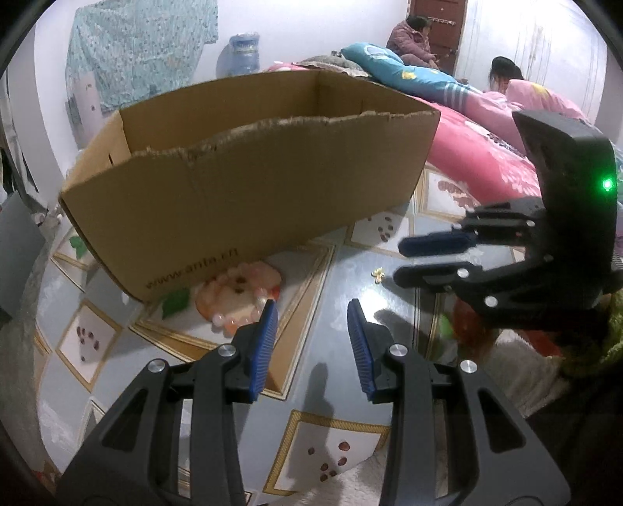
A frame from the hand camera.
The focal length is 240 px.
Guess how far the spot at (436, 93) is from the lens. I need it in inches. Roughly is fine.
About 22 inches
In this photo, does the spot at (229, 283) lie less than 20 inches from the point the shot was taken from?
Yes
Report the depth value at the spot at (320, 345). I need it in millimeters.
About 150 millimeters
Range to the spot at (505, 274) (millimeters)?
About 103 millimeters
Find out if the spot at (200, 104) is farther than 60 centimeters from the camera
No
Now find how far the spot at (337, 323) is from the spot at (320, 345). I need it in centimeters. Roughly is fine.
About 2 centimeters
